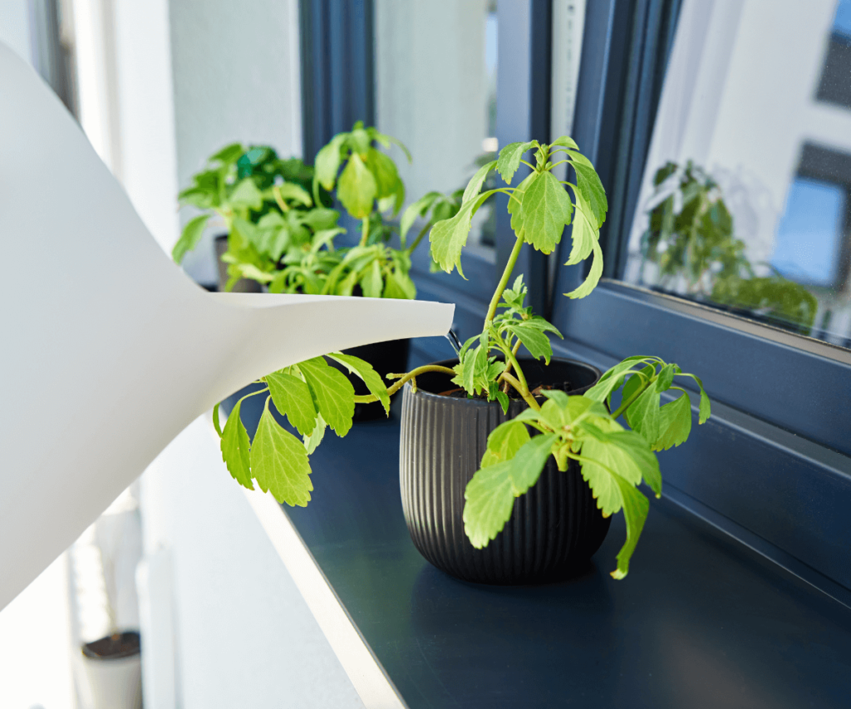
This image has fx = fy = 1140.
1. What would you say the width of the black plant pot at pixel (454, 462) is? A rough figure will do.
about 16cm
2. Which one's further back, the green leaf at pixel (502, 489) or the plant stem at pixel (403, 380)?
the plant stem
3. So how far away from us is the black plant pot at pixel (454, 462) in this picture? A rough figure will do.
about 72cm
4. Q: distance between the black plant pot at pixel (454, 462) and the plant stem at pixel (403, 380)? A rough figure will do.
about 7cm
